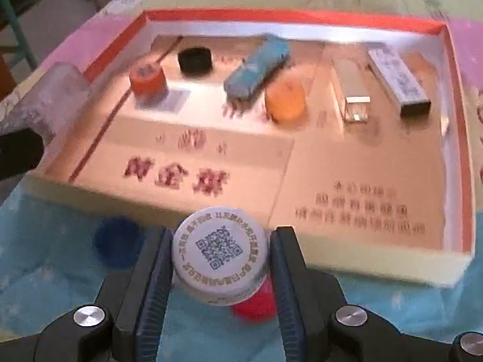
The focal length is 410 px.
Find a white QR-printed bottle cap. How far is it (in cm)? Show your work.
Pixel: (218, 247)
Endpoints: (220, 206), (220, 305)
Span in pixels = 305 - 206 = 99 px
True span ≈ 3.0 cm
Distance from the camera = focal length × true span / span in pixels = 410 × 3.0 / 99 = 12.4 cm
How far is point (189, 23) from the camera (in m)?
0.403
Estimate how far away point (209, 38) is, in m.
0.400
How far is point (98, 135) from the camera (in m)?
0.314
